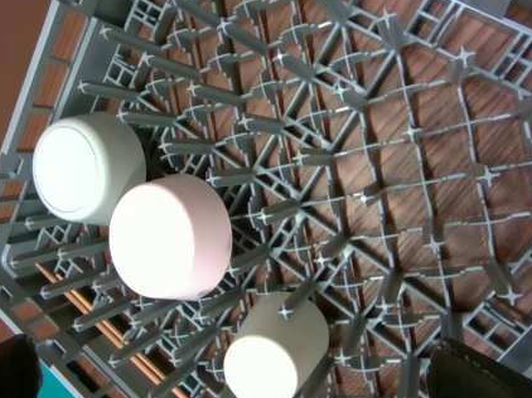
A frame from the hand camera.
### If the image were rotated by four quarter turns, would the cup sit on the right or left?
left

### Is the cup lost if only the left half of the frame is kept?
no

